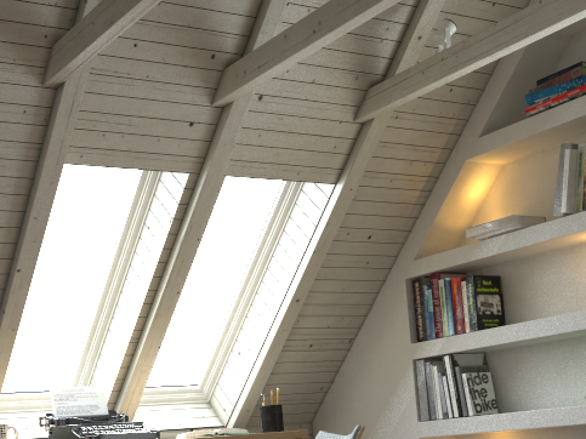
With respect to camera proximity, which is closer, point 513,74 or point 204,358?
point 513,74

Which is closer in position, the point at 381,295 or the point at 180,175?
the point at 180,175

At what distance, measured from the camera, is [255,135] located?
12.4 ft

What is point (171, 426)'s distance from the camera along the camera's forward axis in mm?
4466

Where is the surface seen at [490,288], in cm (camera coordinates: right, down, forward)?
(76, 27, 428)

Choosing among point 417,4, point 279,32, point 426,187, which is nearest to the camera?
point 279,32

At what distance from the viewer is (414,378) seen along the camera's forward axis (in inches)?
173

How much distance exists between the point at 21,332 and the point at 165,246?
2.35 ft

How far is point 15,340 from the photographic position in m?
3.68

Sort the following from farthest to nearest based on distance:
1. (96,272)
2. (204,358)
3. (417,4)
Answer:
(204,358) → (96,272) → (417,4)

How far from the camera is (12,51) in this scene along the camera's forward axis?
124 inches

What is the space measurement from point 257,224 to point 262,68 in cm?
110

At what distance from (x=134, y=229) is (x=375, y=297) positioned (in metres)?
1.17

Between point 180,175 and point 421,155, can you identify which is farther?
point 421,155

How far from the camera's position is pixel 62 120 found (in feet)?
10.9

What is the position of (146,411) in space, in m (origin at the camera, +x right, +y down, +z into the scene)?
(-0.62, 0.81, 4.49)

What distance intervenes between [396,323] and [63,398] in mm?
1424

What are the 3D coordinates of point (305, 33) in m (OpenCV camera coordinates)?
(0.03, -0.52, 3.24)

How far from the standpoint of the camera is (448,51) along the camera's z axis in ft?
11.9

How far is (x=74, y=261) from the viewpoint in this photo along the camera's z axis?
13.2ft

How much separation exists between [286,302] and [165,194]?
757 mm

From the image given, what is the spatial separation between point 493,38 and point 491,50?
4 centimetres

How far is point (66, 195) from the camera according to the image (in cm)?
383
